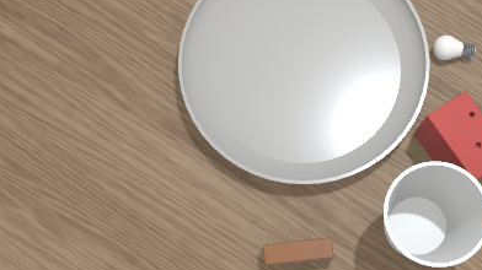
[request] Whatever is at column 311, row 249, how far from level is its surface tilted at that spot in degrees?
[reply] Approximately 0°
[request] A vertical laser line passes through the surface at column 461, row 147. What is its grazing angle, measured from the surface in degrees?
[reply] Approximately 89°
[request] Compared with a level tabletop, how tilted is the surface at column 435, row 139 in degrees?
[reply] Approximately 89°
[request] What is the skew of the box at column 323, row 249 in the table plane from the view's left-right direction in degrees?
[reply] Approximately 6°
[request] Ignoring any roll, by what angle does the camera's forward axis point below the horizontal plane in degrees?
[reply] Approximately 75°
